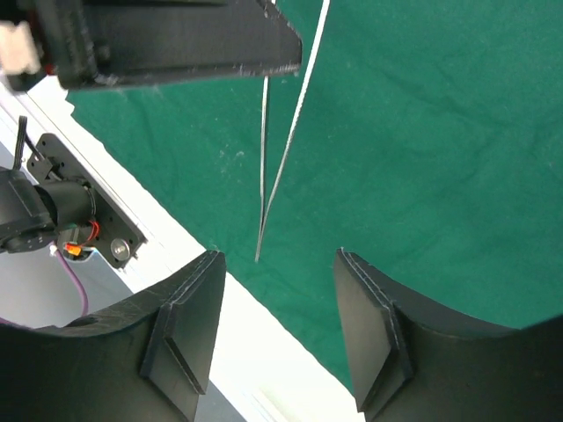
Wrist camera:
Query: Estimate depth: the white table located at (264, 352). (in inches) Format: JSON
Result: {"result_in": 16.6}
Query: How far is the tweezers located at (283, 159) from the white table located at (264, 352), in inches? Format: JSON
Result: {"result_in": 9.3}
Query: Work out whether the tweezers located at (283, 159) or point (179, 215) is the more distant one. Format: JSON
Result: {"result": "point (179, 215)"}
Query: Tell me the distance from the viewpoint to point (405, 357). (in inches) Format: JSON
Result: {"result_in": 2.7}
